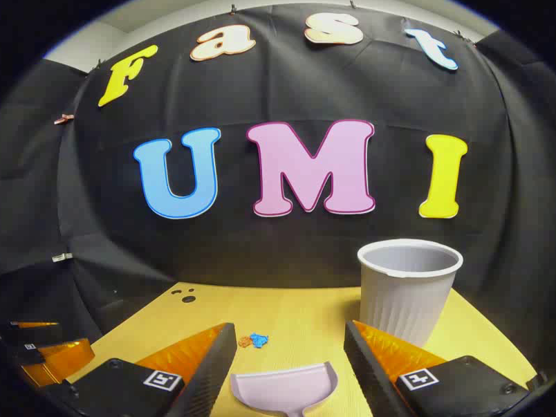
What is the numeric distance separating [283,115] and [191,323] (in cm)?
74.8

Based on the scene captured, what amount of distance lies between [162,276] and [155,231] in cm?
22.2

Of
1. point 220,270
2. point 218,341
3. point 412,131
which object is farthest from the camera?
point 220,270

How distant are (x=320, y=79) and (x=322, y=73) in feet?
0.089

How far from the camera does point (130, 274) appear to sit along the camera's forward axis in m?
0.727

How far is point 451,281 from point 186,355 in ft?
1.421

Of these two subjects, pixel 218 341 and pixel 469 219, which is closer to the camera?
pixel 218 341

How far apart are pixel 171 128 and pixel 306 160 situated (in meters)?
0.459

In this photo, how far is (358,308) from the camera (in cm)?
56.3

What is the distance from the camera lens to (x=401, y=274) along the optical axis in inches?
12.07

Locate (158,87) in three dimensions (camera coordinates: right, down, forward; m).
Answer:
(-0.445, -0.520, 0.606)

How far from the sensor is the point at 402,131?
568mm

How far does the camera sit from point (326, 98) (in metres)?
0.578

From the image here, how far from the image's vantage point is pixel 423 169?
22.89 inches

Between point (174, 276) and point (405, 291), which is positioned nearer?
point (405, 291)

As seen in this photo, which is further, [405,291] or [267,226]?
[267,226]

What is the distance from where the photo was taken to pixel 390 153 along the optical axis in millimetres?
593

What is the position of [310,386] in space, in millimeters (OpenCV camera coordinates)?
(57, 379, 281)

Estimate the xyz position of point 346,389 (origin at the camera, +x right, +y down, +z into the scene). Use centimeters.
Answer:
(12.4, 37.9, 26.0)

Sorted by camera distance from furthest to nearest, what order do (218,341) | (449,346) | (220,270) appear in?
(220,270)
(449,346)
(218,341)

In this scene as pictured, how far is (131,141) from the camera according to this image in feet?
2.155

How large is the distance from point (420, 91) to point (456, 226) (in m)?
0.548

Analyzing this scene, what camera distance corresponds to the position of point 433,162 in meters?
0.566
